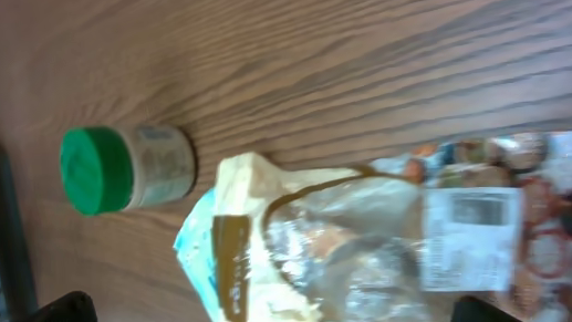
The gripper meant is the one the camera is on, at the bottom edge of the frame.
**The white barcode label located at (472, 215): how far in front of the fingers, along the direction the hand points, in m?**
0.081 m ahead.

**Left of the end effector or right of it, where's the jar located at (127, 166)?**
Left, as far as I can tell.

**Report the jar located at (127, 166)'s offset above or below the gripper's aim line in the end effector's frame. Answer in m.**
It's 0.026 m down in the gripper's frame.

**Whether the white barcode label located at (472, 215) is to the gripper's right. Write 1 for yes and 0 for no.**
1

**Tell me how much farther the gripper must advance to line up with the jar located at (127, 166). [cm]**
Close to 16.5 cm.

